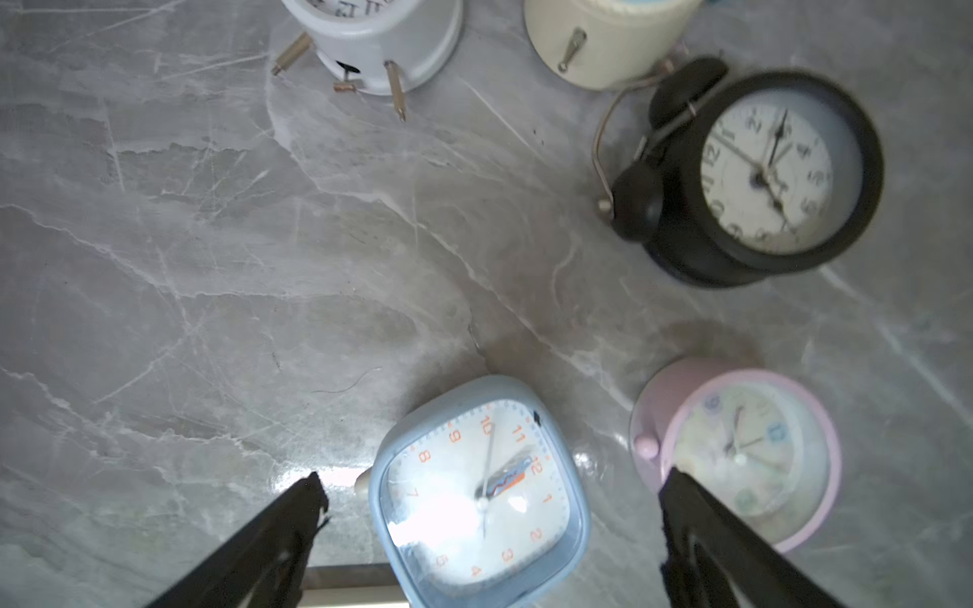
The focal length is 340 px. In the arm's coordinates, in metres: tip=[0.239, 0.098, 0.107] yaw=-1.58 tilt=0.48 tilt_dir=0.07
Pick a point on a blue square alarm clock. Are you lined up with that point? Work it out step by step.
Blue square alarm clock: at (479, 499)
Where the gripper would land: (491, 419)
Offset right in the picture ≈ -0.006 m
Offset up in the picture ≈ -0.036 m
Picture right, in the arm's axes = (cos(yaw), sin(yaw)) = (cos(-1.58), sin(-1.58)) = (-0.009, -1.000)
Picture up, in the arm's axes = (-sin(yaw), cos(yaw)) = (1.000, -0.009)
Move = offset right × picture right + offset up × picture up = -0.006 × (-0.009, -1.000) + (-0.036) × (1.000, -0.009) = (-0.036, 0.006) m
Target = tip + move = (0.239, 0.098) + (-0.036, 0.006) = (0.203, 0.104) m
Length of the move = √((-0.036)² + 0.006²) = 0.036 m
Lined up (within 0.02 m)? 0.036 ≥ 0.02, so no
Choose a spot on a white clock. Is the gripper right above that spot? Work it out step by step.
White clock: at (380, 41)
Where the gripper would land: (491, 419)
Offset right in the picture ≈ -0.052 m
Offset up in the picture ≈ 0.163 m
Picture right, in the arm's axes = (cos(yaw), sin(yaw)) = (cos(-1.58), sin(-1.58)) = (-0.009, -1.000)
Picture up, in the arm's axes = (-sin(yaw), cos(yaw)) = (1.000, -0.009)
Move = offset right × picture right + offset up × picture up = -0.052 × (-0.009, -1.000) + 0.163 × (1.000, -0.009) = (0.163, 0.051) m
Target = tip + move = (0.239, 0.098) + (0.163, 0.051) = (0.402, 0.149) m
Length of the move = √(0.163² + 0.051²) = 0.171 m
Lined up (within 0.02 m)? 0.171 ≥ 0.02, so no
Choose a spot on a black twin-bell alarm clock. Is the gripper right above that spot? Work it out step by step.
Black twin-bell alarm clock: at (763, 178)
Where the gripper would land: (491, 419)
Offset right in the picture ≈ 0.121 m
Offset up in the picture ≈ 0.105 m
Picture right, in the arm's axes = (cos(yaw), sin(yaw)) = (cos(-1.58), sin(-1.58)) = (-0.009, -1.000)
Picture up, in the arm's axes = (-sin(yaw), cos(yaw)) = (1.000, -0.009)
Move = offset right × picture right + offset up × picture up = 0.121 × (-0.009, -1.000) + 0.105 × (1.000, -0.009) = (0.104, -0.122) m
Target = tip + move = (0.239, 0.098) + (0.104, -0.122) = (0.343, -0.024) m
Length of the move = √(0.104² + (-0.122)²) = 0.160 m
Lined up (within 0.02 m)? 0.160 ≥ 0.02, so no
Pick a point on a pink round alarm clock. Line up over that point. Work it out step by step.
Pink round alarm clock: at (746, 452)
Where the gripper would land: (491, 419)
Offset right in the picture ≈ 0.127 m
Offset up in the picture ≈ -0.017 m
Picture right, in the arm's axes = (cos(yaw), sin(yaw)) = (cos(-1.58), sin(-1.58)) = (-0.009, -1.000)
Picture up, in the arm's axes = (-sin(yaw), cos(yaw)) = (1.000, -0.009)
Move = offset right × picture right + offset up × picture up = 0.127 × (-0.009, -1.000) + (-0.017) × (1.000, -0.009) = (-0.018, -0.127) m
Target = tip + move = (0.239, 0.098) + (-0.018, -0.127) = (0.221, -0.029) m
Length of the move = √((-0.018)² + (-0.127)²) = 0.128 m
Lined up to begin with (within 0.02 m)? 0.128 ≥ 0.02, so no
